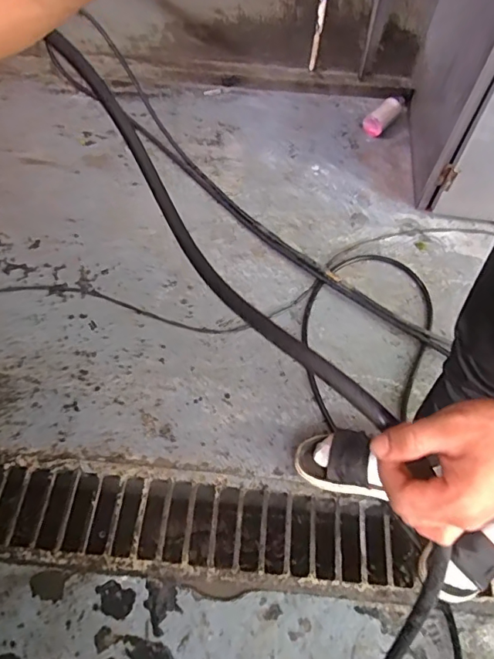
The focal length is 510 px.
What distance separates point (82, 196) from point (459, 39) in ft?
3.506

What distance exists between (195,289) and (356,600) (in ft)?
2.506

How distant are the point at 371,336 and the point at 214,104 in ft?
3.089

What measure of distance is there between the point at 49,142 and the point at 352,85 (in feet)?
3.144

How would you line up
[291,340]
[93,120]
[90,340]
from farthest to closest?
1. [93,120]
2. [90,340]
3. [291,340]

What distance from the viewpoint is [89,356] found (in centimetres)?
118.0

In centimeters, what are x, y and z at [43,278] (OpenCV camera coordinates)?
(-51.1, -12.7, 127.5)

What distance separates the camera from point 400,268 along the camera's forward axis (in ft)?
4.391

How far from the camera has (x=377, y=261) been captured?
1346 millimetres

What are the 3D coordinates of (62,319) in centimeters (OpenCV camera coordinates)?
(-44.4, -2.3, 122.4)

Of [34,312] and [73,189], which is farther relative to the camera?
[73,189]

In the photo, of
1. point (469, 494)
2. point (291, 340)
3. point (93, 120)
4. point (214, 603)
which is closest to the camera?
point (469, 494)

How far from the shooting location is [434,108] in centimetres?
141.2

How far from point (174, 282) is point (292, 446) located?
50.7cm

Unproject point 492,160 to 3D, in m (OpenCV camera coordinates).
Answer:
(0.607, -0.418, 1.259)

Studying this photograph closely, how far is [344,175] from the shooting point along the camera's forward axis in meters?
1.503

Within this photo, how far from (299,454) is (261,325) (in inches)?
26.13

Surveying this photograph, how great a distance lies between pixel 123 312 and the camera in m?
1.248

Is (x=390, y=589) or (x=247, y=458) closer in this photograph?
(x=390, y=589)

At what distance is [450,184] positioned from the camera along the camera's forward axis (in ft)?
4.350

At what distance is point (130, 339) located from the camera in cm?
120.6

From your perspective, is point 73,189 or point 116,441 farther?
point 73,189

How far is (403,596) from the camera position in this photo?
3.090 feet
